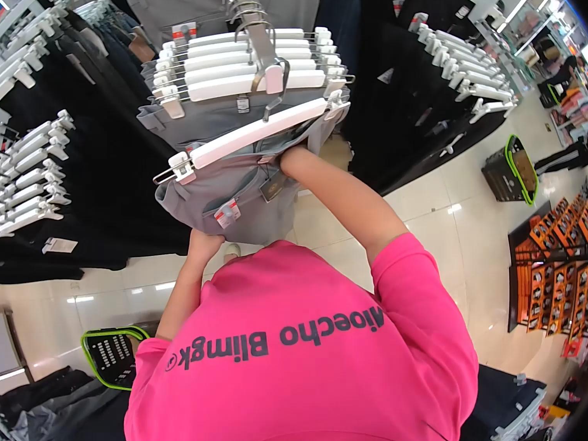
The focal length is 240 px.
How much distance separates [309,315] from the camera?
0.234 m

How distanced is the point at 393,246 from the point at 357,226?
0.220 feet

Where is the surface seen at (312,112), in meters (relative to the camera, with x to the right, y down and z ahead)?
(0.029, -0.149, 0.307)

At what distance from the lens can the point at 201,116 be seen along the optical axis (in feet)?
1.099

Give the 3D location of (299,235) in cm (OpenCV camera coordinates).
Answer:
(3.5, 8.7, 140.4)

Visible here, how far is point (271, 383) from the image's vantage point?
174 mm

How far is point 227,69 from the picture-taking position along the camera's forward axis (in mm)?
278

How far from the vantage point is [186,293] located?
1.251ft

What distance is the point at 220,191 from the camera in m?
0.368

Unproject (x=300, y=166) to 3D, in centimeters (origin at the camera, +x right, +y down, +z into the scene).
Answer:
(1.2, -9.2, 40.7)

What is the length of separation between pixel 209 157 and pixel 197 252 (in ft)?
0.756

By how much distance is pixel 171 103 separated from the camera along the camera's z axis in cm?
27.7

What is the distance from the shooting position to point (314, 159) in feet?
1.308

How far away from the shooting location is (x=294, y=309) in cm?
24.2
